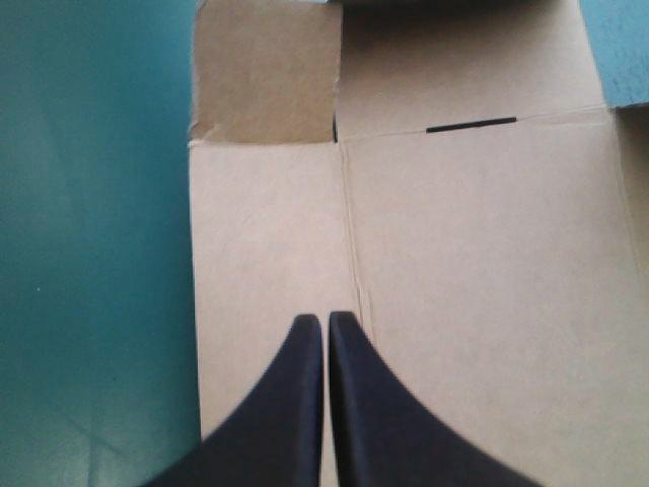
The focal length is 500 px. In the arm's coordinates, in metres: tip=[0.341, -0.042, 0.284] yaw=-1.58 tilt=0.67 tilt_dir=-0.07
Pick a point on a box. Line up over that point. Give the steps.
Box: at (487, 285)
Going straight down, the gripper lands at: (310, 366)
Gap right in the picture ~ 0.120 m
Gap up in the picture ~ 0.050 m
Picture right, in the arm's axes = (cos(yaw), sin(yaw)) = (cos(-1.58), sin(-1.58)) = (-0.009, -1.000)
Picture up, in the arm's axes = (-sin(yaw), cos(yaw)) = (1.000, -0.009)
Move = gap right * picture right + gap up * picture up = 0.120 * (-0.009, -1.000) + 0.050 * (1.000, -0.009) = (0.049, -0.120) m
New position = tip + move = (0.341, -0.042) + (0.049, -0.120) = (0.390, -0.162) m
Distance to move = sqrt(0.049**2 + (-0.120)**2) = 0.130 m
Lined up before the move (within 0.02 m)? 0.130 >= 0.02, so no
